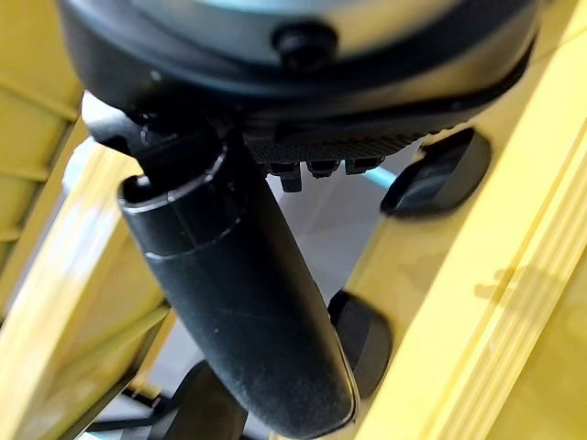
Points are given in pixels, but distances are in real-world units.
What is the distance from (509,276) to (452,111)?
275mm

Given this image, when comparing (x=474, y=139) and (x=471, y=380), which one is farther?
(x=474, y=139)

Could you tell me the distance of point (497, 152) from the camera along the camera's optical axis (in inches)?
14.71

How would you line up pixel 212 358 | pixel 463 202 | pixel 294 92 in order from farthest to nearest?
pixel 463 202
pixel 212 358
pixel 294 92

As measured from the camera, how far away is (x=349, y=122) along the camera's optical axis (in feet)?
0.21

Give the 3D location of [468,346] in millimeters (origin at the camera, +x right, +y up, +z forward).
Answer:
(174, -116, 272)

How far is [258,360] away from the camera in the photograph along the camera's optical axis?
0.241 ft

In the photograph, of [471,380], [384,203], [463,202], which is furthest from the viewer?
[384,203]

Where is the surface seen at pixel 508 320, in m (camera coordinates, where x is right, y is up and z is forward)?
(0.204, -0.086, 0.258)

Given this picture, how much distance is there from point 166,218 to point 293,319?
0.04m

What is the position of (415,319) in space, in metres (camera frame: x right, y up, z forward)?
(0.169, -0.123, 0.377)

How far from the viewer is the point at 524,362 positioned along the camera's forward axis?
0.26 metres

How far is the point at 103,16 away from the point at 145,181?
0.098 feet

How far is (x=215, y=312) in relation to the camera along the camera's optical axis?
0.07m

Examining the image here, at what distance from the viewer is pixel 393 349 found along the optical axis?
1.284 ft

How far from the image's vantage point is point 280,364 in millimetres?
75

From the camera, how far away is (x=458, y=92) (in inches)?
2.38

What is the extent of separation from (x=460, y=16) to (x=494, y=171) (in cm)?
39.5

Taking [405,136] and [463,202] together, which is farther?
[463,202]

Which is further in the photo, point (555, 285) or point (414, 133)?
point (555, 285)

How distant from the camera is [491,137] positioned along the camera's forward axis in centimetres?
40.5
